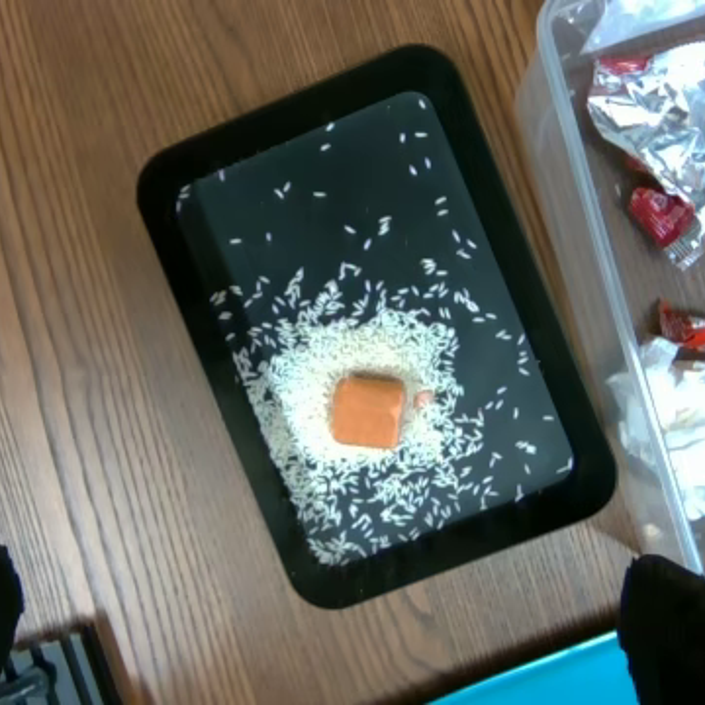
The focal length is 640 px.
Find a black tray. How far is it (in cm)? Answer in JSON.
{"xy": [412, 69], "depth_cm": 36.6}
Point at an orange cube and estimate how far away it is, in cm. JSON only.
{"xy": [369, 400], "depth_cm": 35.5}
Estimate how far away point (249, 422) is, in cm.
38.5
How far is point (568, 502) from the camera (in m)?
0.37
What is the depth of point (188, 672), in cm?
39.8
